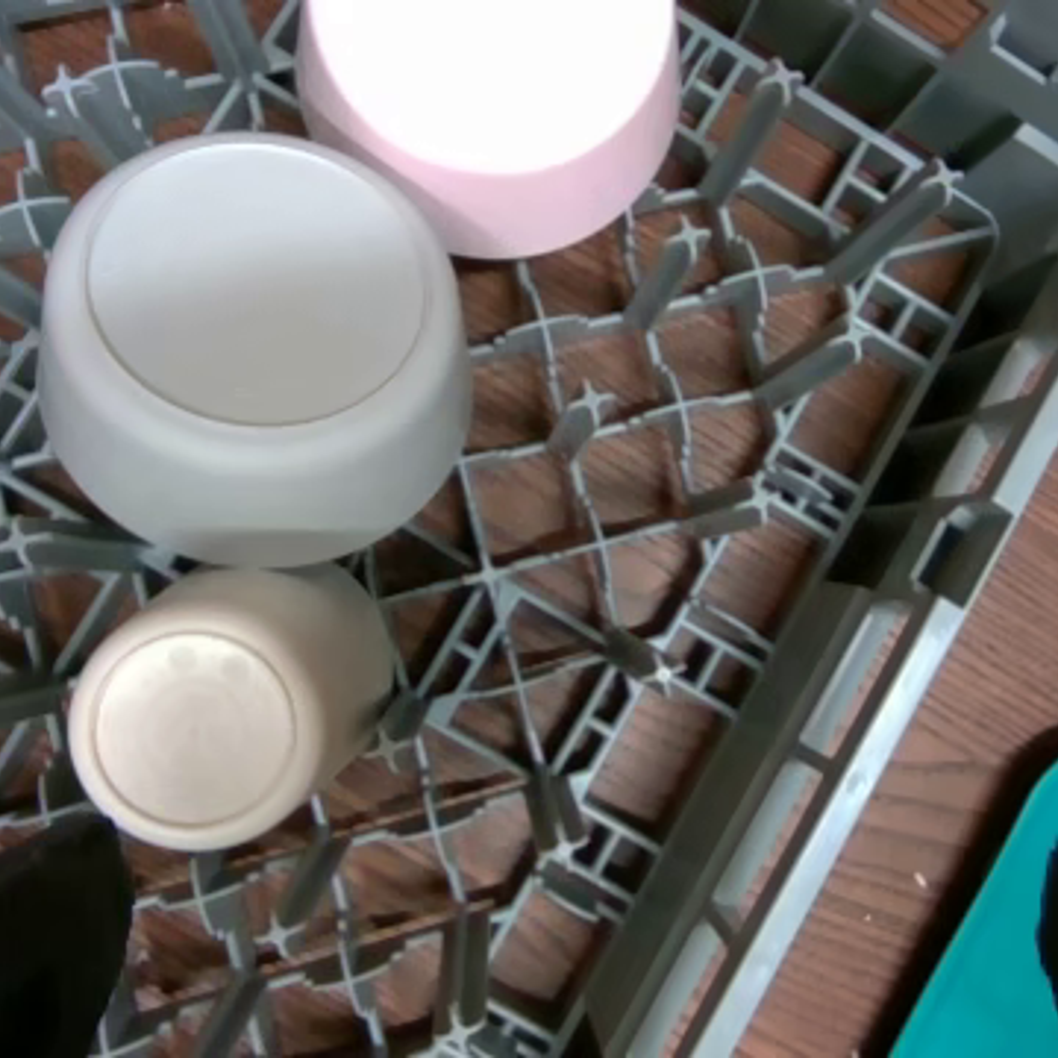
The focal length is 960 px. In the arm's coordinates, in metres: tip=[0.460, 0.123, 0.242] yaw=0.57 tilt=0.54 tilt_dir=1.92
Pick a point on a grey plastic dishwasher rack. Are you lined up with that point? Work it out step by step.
Grey plastic dishwasher rack: pixel (1015, 136)
Spot straight below the gripper: (499, 675)
Gap right in the picture ≈ 0.162 m
Gap up in the picture ≈ 0.177 m
Picture right, in the arm's axes = (cos(yaw), sin(yaw)) = (cos(0.57), sin(0.57)) = (0.842, 0.540)
Picture up, in the arm's axes = (-sin(yaw), cos(yaw)) = (-0.540, 0.842)
Move = gap right * picture right + gap up * picture up = 0.162 * (0.842, 0.540) + 0.177 * (-0.540, 0.842) = (0.041, 0.237) m
Target = tip + move = (0.460, 0.123) + (0.041, 0.237) = (0.501, 0.360) m
Distance to move = sqrt(0.041^2 + 0.237^2) = 0.241 m
Lined up (within 0.02 m)? 0.241 >= 0.02, so no
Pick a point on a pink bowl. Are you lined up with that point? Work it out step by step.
Pink bowl: pixel (501, 101)
Spot straight below the gripper: (499, 675)
Gap right in the picture ≈ -0.005 m
Gap up in the picture ≈ 0.160 m
Picture right, in the arm's axes = (cos(yaw), sin(yaw)) = (cos(0.57), sin(0.57)) = (0.842, 0.540)
Picture up, in the arm's axes = (-sin(yaw), cos(yaw)) = (-0.540, 0.842)
Move = gap right * picture right + gap up * picture up = -0.005 * (0.842, 0.540) + 0.160 * (-0.540, 0.842) = (-0.091, 0.132) m
Target = tip + move = (0.460, 0.123) + (-0.091, 0.132) = (0.369, 0.255) m
Distance to move = sqrt((-0.091)^2 + 0.132^2) = 0.160 m
Lined up (within 0.02 m)? 0.160 >= 0.02, so no
